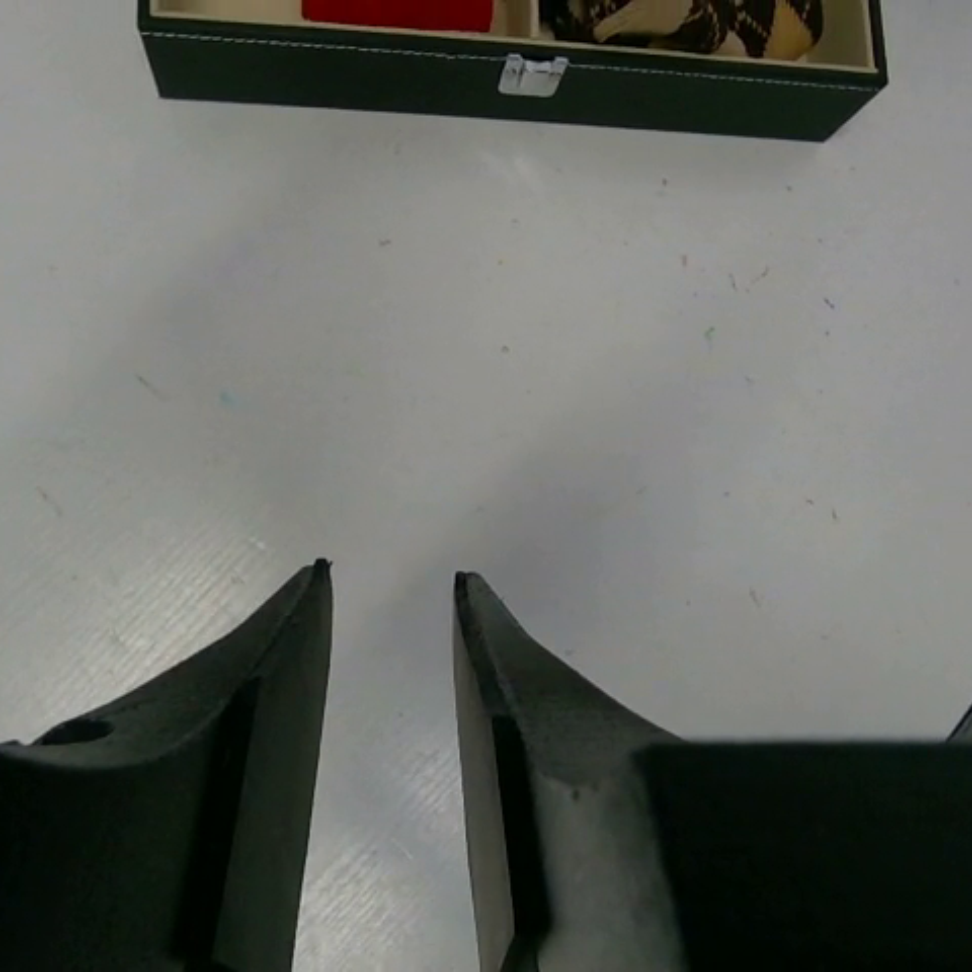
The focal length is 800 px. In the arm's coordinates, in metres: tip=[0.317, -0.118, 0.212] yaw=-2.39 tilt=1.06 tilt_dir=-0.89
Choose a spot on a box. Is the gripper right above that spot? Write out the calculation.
Box: at (256, 51)
Where the gripper would land: (356, 610)
Gap right in the picture ≈ -0.050 m
Gap up in the picture ≈ 0.235 m
Picture right, in the arm's axes = (cos(yaw), sin(yaw)) = (cos(-2.39), sin(-2.39)) = (-0.731, -0.683)
Picture up, in the arm's axes = (-sin(yaw), cos(yaw)) = (0.683, -0.731)
Move = gap right * picture right + gap up * picture up = -0.050 * (-0.731, -0.683) + 0.235 * (0.683, -0.731) = (0.197, -0.138) m
New position = tip + move = (0.317, -0.118) + (0.197, -0.138) = (0.514, -0.256) m
Distance to move = sqrt(0.197^2 + (-0.138)^2) = 0.241 m
Lined up (within 0.02 m)? 0.241 >= 0.02, so no
